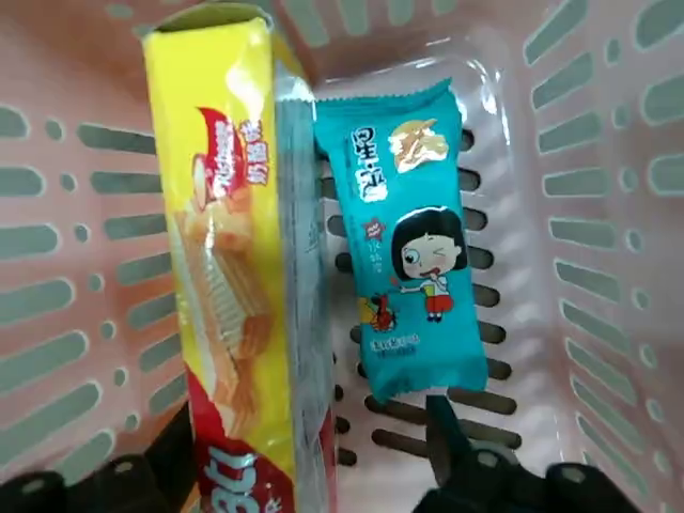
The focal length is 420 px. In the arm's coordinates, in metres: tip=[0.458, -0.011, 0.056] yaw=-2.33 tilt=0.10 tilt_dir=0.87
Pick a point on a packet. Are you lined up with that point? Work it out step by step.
Packet: pixel (250, 294)
Spot straight below the gripper: (320, 403)
Gap right in the picture ~ -0.010 m
Gap up in the picture ~ 0.051 m
Picture right, in the arm's axes = (cos(yaw), sin(yaw)) = (cos(-2.33), sin(-2.33)) = (-0.688, -0.725)
Picture up, in the arm's axes = (-sin(yaw), cos(yaw)) = (0.725, -0.688)
Move = gap right * picture right + gap up * picture up = -0.010 * (-0.688, -0.725) + 0.051 * (0.725, -0.688) = (0.044, -0.028) m
Goal = tip + move = (0.458, -0.011) + (0.044, -0.028) = (0.502, -0.039) m
Length of the move = sqrt(0.044**2 + (-0.028)**2) = 0.052 m
Lined up (within 0.02 m)? 0.052 >= 0.02, so no
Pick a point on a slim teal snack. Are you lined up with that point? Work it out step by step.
Slim teal snack: pixel (390, 146)
Spot straight below the gripper: (320, 403)
Gap right in the picture ~ 0.025 m
Gap up in the picture ~ 0.096 m
Picture right, in the arm's axes = (cos(yaw), sin(yaw)) = (cos(-2.33), sin(-2.33)) = (-0.688, -0.725)
Picture up, in the arm's axes = (-sin(yaw), cos(yaw)) = (0.725, -0.688)
Move = gap right * picture right + gap up * picture up = 0.025 * (-0.688, -0.725) + 0.096 * (0.725, -0.688) = (0.052, -0.084) m
Goal = tip + move = (0.458, -0.011) + (0.052, -0.084) = (0.510, -0.095) m
Length of the move = sqrt(0.052**2 + (-0.084)**2) = 0.099 m
Lined up (within 0.02 m)? 0.099 >= 0.02, so no
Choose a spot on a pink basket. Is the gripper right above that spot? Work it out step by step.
Pink basket: pixel (569, 86)
Spot straight below the gripper: (320, 403)
Gap right in the picture ~ 0.082 m
Gap up in the picture ~ 0.111 m
Picture right, in the arm's axes = (cos(yaw), sin(yaw)) = (cos(-2.33), sin(-2.33)) = (-0.688, -0.725)
Picture up, in the arm's axes = (-sin(yaw), cos(yaw)) = (0.725, -0.688)
Move = gap right * picture right + gap up * picture up = 0.082 * (-0.688, -0.725) + 0.111 * (0.725, -0.688) = (0.024, -0.136) m
Goal = tip + move = (0.458, -0.011) + (0.024, -0.136) = (0.482, -0.147) m
Length of the move = sqrt(0.024**2 + (-0.136)**2) = 0.138 m
Lined up (within 0.02 m)? 0.138 >= 0.02, so no
